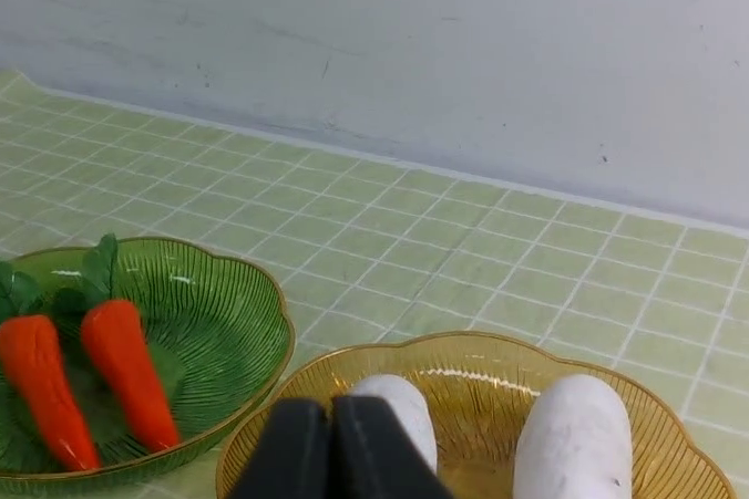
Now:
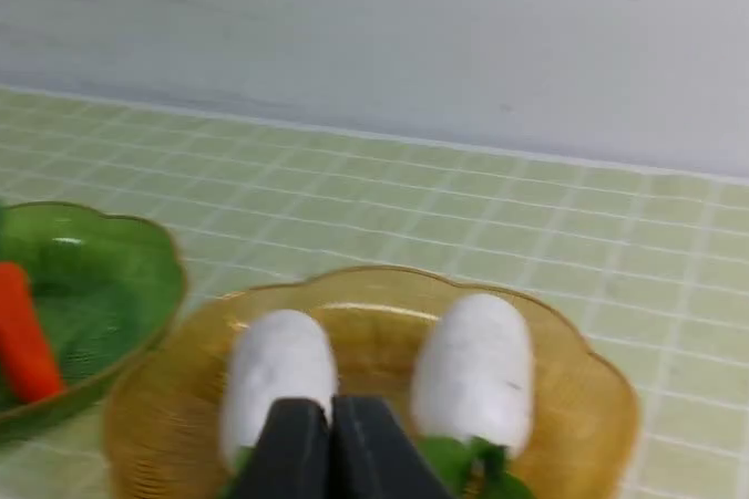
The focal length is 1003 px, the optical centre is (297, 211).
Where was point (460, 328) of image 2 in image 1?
[561, 412]
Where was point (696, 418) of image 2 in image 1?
out of view
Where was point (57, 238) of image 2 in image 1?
[168, 275]
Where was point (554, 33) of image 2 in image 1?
[665, 95]
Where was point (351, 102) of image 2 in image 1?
[453, 143]
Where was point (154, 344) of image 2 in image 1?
[265, 399]
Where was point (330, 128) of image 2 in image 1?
[430, 167]
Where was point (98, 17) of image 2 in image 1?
[209, 42]
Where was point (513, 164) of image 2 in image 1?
[613, 219]
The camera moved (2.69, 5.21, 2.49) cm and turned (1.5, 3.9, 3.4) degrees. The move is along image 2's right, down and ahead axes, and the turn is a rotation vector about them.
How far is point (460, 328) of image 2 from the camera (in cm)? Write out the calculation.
Match in image 1: (561, 412)
Lens distortion: small
Corrected for the turn = (561, 412) rotated by (-1.5, -3.9, -3.4) degrees = (502, 422)
Parallax in y = 422 - 328 = 94 px
Pixels from centre = 422 - 211 = 211 px
Depth = (focal length * move down - pixels from centre * move ahead) / parallax = (1003 * 5.21 - 211 * 2.49) / 94 = (5225.63 - 525.39) / 94 = 4700.24 / 94 = 50.0 cm
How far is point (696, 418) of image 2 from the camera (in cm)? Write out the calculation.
Match in image 1: out of view, so can't triangulate
Depth by eye: about 51.9 cm
